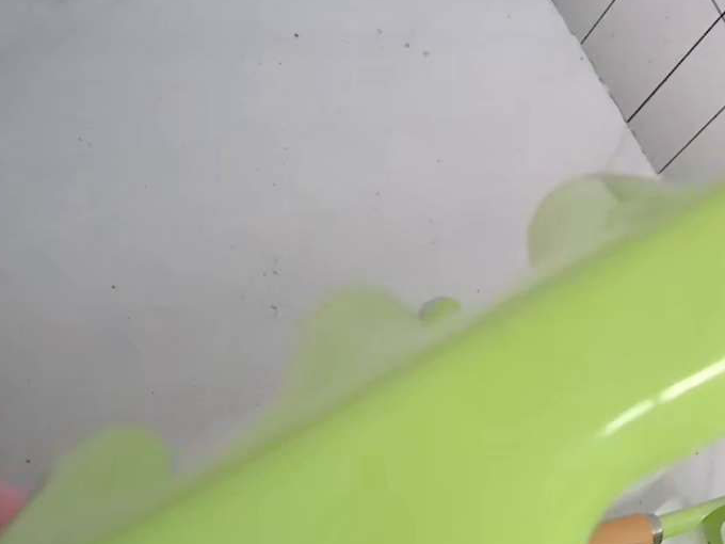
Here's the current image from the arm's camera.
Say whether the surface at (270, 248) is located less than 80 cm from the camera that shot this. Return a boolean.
True

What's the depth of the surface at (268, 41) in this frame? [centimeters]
46.3 cm.

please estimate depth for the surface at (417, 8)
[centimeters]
54.2 cm.

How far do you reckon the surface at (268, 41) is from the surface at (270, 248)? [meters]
0.128 m.

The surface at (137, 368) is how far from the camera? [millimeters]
335 mm.

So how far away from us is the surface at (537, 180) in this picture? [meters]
0.510 m.

